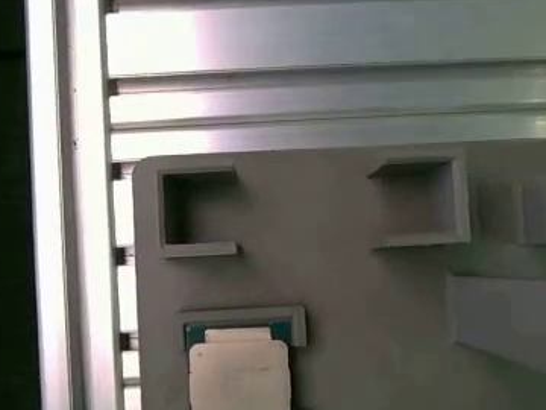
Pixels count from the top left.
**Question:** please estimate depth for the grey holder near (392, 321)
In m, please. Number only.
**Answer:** 0.274

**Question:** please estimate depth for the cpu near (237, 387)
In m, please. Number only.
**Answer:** 0.255

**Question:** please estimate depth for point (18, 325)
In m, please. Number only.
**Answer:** 1.089

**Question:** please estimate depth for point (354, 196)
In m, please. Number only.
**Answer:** 0.279

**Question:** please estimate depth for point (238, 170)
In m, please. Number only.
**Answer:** 0.280

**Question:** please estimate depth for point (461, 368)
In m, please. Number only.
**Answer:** 0.274

